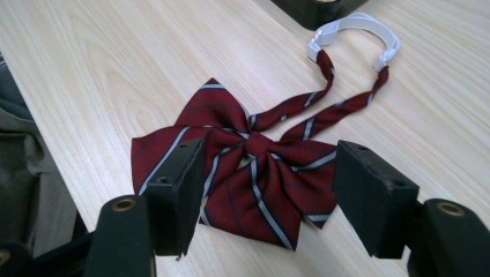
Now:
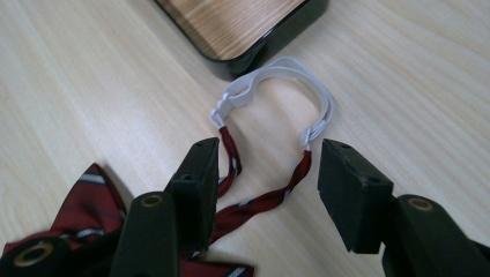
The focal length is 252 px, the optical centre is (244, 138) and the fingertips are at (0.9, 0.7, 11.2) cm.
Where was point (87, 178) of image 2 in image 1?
[208, 86]
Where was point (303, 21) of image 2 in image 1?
out of view
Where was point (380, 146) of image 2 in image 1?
[433, 73]
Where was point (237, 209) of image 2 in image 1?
[334, 108]
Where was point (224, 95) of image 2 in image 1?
[319, 31]
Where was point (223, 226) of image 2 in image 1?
[323, 121]
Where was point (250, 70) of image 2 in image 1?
[334, 20]
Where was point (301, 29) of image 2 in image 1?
out of view
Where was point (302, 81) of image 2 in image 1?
[370, 30]
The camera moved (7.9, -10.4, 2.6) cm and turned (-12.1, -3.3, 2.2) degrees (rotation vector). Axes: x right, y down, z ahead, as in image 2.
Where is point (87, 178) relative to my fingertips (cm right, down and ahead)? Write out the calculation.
Same point in image 1: (208, 86)
Lens distortion: small
Corrected for the turn = (208, 86) rotated by (12.1, 3.3, -2.2) degrees = (218, 29)
Disparity in y = 29 − 178 = -149 px
Pixels from centre = 29 − 138 = -109 px
Depth = (focal length × move down − pixels from centre × move ahead) ÷ disparity = (252 × (-10.4) − (-109) × 2.6) ÷ (-149) = (-2620.8 − (-283.4)) ÷ (-149) = -2337.4 ÷ (-149) = 15.7 cm
Right of the camera = (x − centre x) × depth ÷ focal length = (87 − 244) × 15.7 ÷ 252 = -9.8 cm
Down from the camera = (y − centre y) × depth ÷ focal length = (178 − 138) × 15.7 ÷ 252 = 2.5 cm
Offset = (right, down, depth) − fingertips = (-9.8, 2.5, 15.7) − (0.9, 0.7, 11.2) = (-10.7, 1.8, 4.5) cm
Would the fingertips close on that exact spot? no
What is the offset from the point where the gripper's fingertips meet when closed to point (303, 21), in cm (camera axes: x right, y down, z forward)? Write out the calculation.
Same point in image 1: out of view, so can't triangulate
Estimated depth ≈ 15.3 cm
Right of the camera = (x − centre x) × depth ÷ focal length = (303 − 244) × 15.3 ÷ 252 = 3.6 cm
Down from the camera = (y − centre y) × depth ÷ focal length = (21 − 138) × 15.3 ÷ 252 = -7.1 cm
Offset = (right, down, depth) − fingertips = (3.6, -7.1, 15.3) − (0.9, 0.7, 11.2) = (2.7, -7.8, 4.1) cm
Would the fingertips close on that exact spot? no
